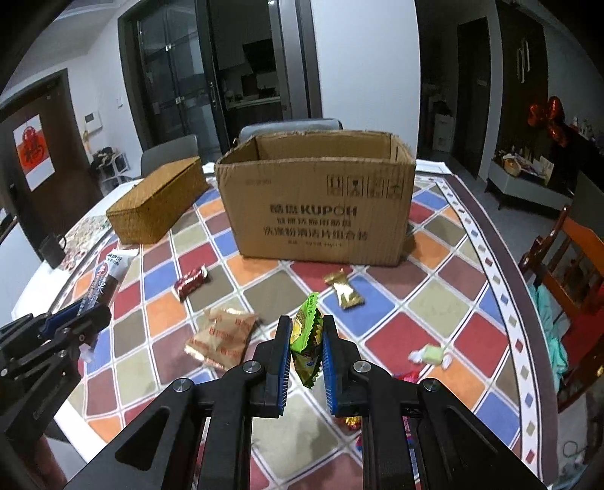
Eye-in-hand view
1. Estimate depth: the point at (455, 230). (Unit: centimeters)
35.7 cm
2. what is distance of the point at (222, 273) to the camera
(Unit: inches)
13.1 in
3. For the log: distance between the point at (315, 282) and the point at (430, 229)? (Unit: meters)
0.228 m
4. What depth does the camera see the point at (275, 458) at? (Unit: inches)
6.0 in
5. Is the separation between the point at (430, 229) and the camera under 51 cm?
yes
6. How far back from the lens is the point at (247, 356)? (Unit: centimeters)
23.6 cm
